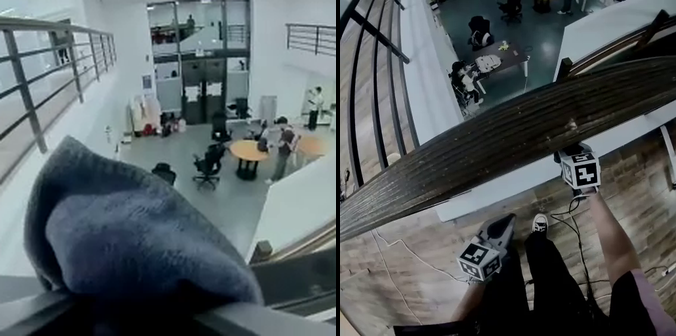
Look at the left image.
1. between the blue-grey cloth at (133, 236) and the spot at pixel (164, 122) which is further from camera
The spot at pixel (164, 122)
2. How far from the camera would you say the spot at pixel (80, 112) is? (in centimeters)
221.6 centimeters
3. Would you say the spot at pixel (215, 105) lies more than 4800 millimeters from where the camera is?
Yes
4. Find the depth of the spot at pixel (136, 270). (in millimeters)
94 millimeters
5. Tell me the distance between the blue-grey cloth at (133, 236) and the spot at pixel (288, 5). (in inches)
374.3 inches
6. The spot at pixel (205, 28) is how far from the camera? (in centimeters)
731.9 centimeters
